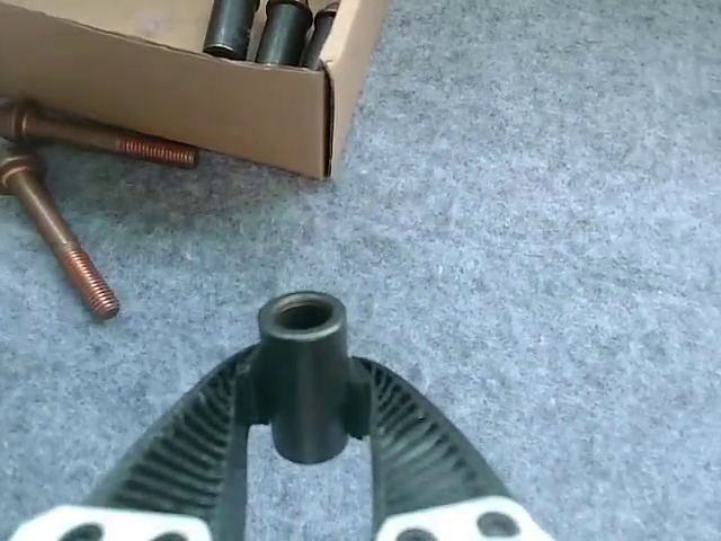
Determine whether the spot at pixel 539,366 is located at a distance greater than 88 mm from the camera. yes
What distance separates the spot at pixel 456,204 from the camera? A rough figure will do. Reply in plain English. Roughly 212 mm.
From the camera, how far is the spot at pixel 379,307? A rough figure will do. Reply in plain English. Maybe 196 mm.
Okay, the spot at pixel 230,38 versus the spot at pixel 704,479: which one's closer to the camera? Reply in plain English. Should be the spot at pixel 704,479.
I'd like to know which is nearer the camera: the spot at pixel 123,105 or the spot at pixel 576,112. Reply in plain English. The spot at pixel 123,105, I think.
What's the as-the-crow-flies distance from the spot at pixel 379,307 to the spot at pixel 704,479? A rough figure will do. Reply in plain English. Looks like 130 mm.
